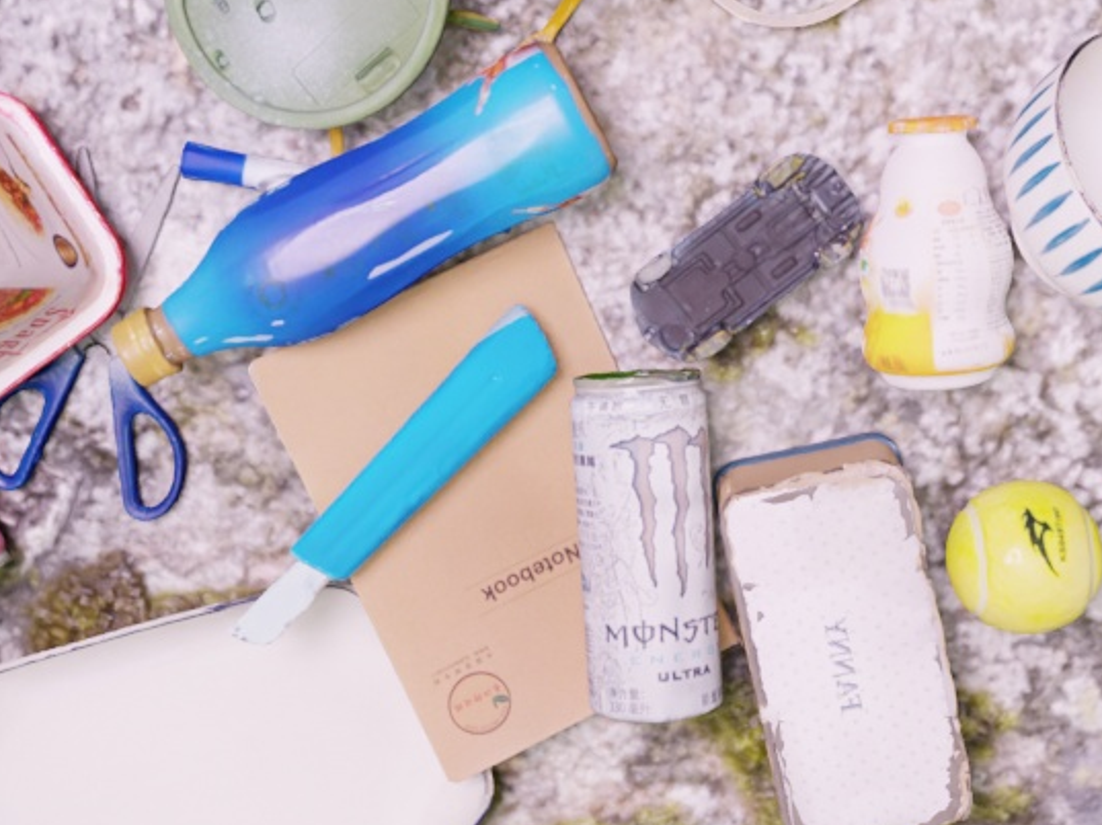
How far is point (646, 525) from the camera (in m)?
0.774
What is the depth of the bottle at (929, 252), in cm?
77.2
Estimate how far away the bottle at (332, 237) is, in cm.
77.4
